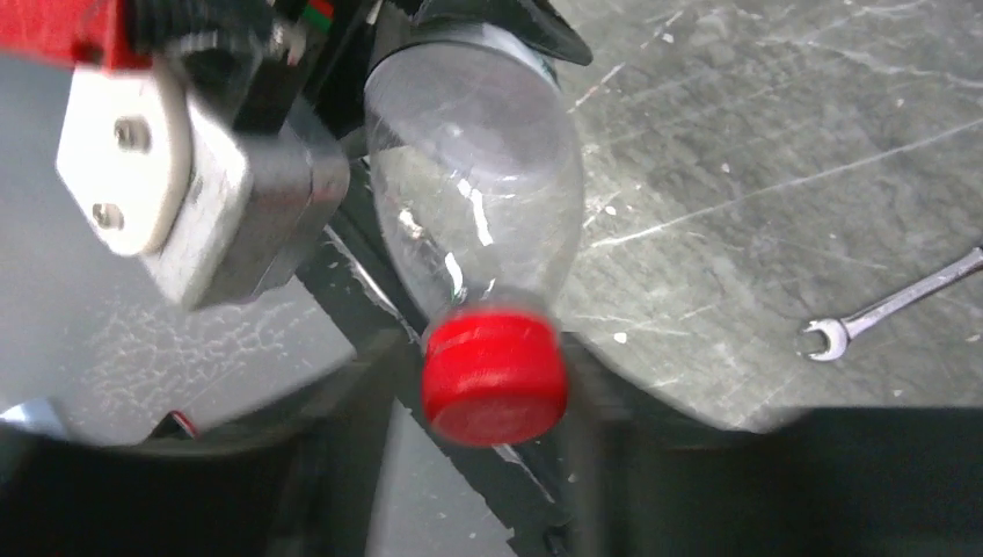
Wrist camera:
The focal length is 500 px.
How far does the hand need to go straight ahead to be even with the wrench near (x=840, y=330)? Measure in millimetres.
140 millimetres ahead.
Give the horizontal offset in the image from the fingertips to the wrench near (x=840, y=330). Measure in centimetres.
Probably 27.3 centimetres to the right.
